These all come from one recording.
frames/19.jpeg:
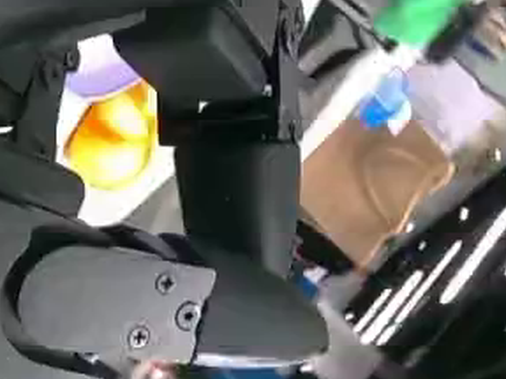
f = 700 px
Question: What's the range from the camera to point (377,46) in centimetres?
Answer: 110cm.

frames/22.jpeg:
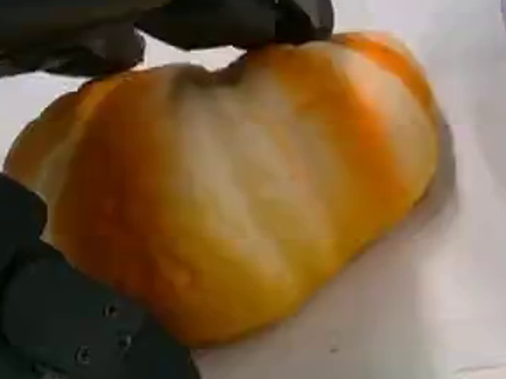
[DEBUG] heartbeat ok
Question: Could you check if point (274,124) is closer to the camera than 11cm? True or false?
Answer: False.

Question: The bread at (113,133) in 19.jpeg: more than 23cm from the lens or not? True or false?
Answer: True.

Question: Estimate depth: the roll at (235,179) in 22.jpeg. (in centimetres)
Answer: 14cm.

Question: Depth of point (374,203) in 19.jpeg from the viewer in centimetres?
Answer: 144cm.

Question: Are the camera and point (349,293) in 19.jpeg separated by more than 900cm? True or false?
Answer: False.

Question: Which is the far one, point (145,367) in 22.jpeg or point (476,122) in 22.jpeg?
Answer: Point (476,122) in 22.jpeg.

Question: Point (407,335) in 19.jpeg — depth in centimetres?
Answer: 563cm.

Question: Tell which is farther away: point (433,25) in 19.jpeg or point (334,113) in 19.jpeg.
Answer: Point (334,113) in 19.jpeg.

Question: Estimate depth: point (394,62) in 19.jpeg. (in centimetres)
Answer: 127cm.

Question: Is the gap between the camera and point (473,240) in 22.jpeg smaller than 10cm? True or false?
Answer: False.

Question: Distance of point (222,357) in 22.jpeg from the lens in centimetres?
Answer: 15cm.

